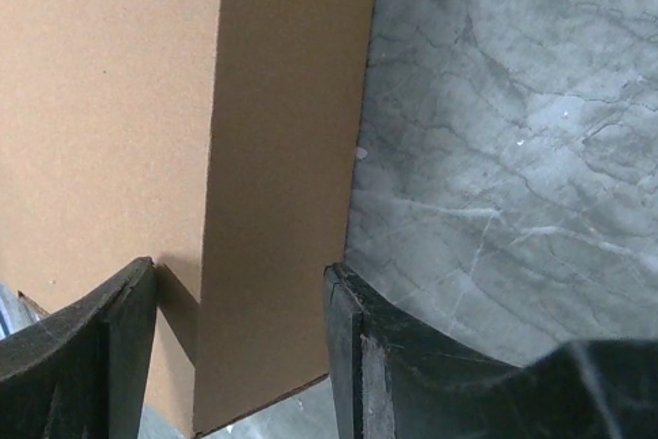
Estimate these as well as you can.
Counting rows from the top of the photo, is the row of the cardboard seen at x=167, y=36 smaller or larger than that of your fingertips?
smaller
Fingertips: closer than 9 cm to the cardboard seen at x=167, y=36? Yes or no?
yes
